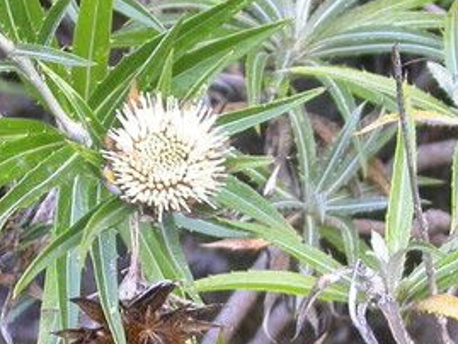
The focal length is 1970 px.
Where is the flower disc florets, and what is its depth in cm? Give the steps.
Pixel: (166, 154)
Endpoints: (108, 133), (223, 174)
Size in pixels = sqrt((223 - 108)^2 + (174 - 133)^2) = 122 px
Physical size: about 2.4 cm
Distance from the camera = focal length * physical size / size in pixels = 1970 * 2.4 / 122 = 38.8 cm
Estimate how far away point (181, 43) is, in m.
0.398
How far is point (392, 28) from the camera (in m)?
0.482
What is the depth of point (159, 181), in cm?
37.7
